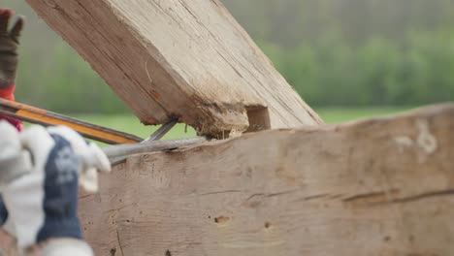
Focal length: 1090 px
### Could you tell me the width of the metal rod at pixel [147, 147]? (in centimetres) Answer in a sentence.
To fit around the metal rod at pixel [147, 147], the fingers should spread 1.8 cm.

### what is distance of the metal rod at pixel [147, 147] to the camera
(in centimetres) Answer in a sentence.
The z-distance from the camera to the metal rod at pixel [147, 147] is 204.0 cm.

